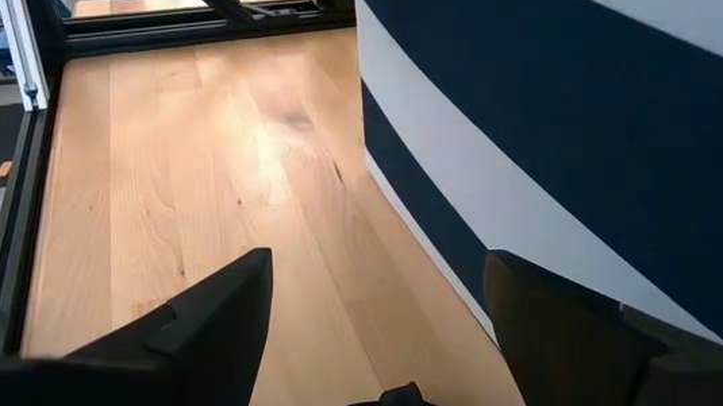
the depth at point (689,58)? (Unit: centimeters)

10.7 cm

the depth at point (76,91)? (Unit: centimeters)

45.6 cm

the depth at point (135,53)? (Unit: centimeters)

52.4 cm

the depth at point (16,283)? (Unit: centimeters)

28.2 cm

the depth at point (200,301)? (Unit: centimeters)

7.2 cm

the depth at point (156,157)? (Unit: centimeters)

38.7 cm

